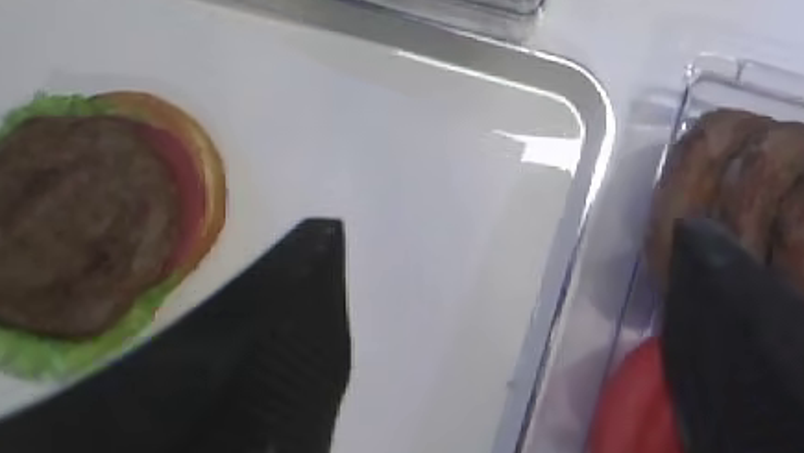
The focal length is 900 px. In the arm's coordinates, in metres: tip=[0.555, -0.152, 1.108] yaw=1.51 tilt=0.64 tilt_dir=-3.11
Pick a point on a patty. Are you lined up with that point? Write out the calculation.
Patty: pixel (65, 230)
Spot straight below the gripper: (544, 322)
Offset right in the picture ≈ -0.189 m
Offset up in the picture ≈ 0.035 m
Picture right, in the arm's axes = (cos(yaw), sin(yaw)) = (cos(1.51), sin(1.51)) = (0.061, 0.998)
Picture up, in the arm's axes = (-sin(yaw), cos(yaw)) = (-0.998, 0.061)
Move = offset right * picture right + offset up * picture up = -0.189 * (0.061, 0.998) + 0.035 * (-0.998, 0.061) = (-0.046, -0.186) m
Target = tip + move = (0.555, -0.152) + (-0.046, -0.186) = (0.509, -0.338) m
Length of the move = sqrt((-0.046)^2 + (-0.186)^2) = 0.192 m
Lined up (within 0.02 m)? 0.192 >= 0.02, so no
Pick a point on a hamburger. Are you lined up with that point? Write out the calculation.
Hamburger: pixel (89, 202)
Spot straight below the gripper: (544, 322)
Offset right in the picture ≈ -0.181 m
Offset up in the picture ≈ 0.046 m
Picture right, in the arm's axes = (cos(yaw), sin(yaw)) = (cos(1.51), sin(1.51)) = (0.061, 0.998)
Picture up, in the arm's axes = (-sin(yaw), cos(yaw)) = (-0.998, 0.061)
Move = offset right * picture right + offset up * picture up = -0.181 * (0.061, 0.998) + 0.046 * (-0.998, 0.061) = (-0.057, -0.178) m
Target = tip + move = (0.555, -0.152) + (-0.057, -0.178) = (0.498, -0.330) m
Length of the move = sqrt((-0.057)^2 + (-0.178)^2) = 0.187 m
Lined up (within 0.02 m)? 0.187 >= 0.02, so no
